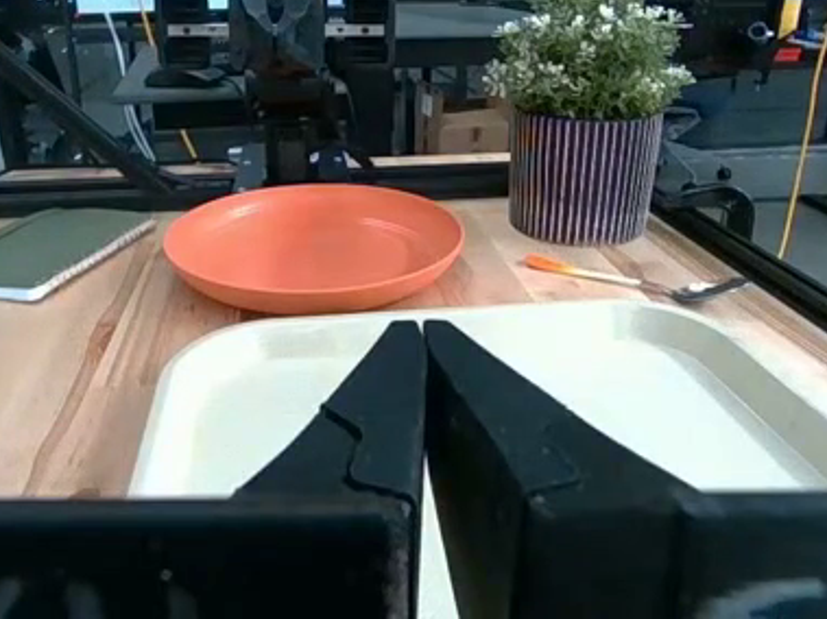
Question: Planning a pinch grasp on the plant pot: how wide is it? Give it in centimeters. Digits only.
Answer: 13.4

Question: ok so the tray @ (636,360) and the plant pot, which one is further away from the camera in this shot
Answer: plant pot

